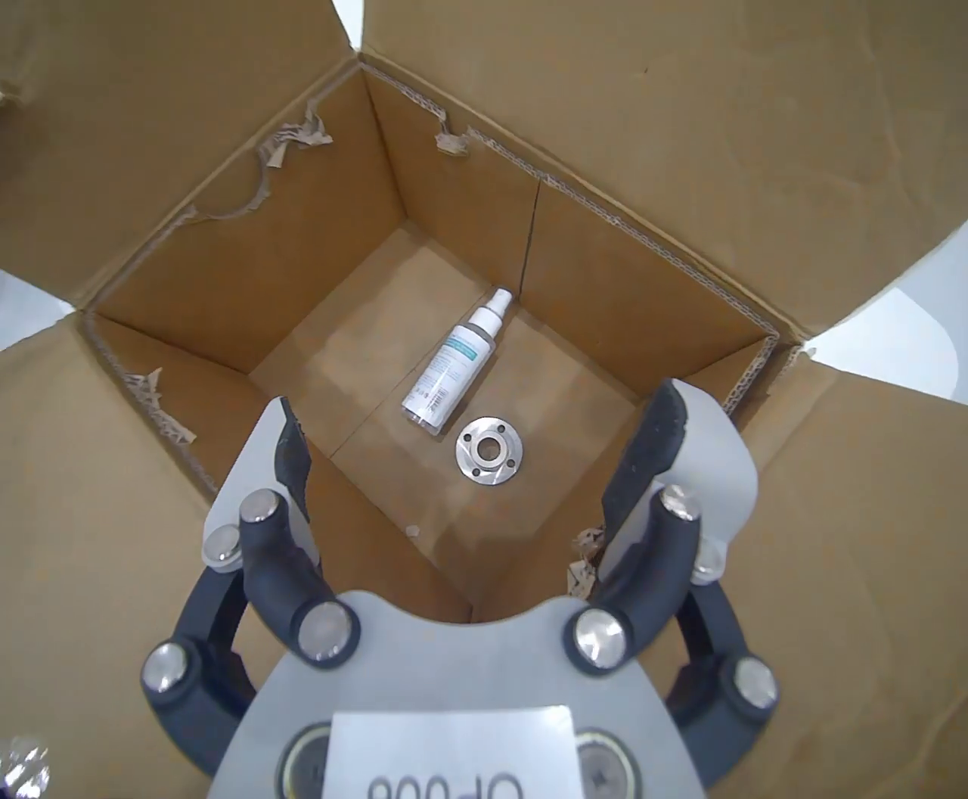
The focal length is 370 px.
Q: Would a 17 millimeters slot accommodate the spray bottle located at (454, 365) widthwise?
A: No
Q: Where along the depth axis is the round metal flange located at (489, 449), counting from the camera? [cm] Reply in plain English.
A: The distance from the camera to the round metal flange located at (489, 449) is 31.0 centimeters.
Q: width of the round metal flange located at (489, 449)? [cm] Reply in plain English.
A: The width of the round metal flange located at (489, 449) is 5.7 centimeters.
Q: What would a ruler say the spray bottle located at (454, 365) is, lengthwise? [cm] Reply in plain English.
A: Lengthwise, the spray bottle located at (454, 365) comes in at around 13.7 centimeters.
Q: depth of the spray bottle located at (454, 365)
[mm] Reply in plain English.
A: The distance between the lens and the spray bottle located at (454, 365) is 291 millimeters.
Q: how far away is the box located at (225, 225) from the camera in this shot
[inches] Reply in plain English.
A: The box located at (225, 225) is at a depth of 8.9 inches.
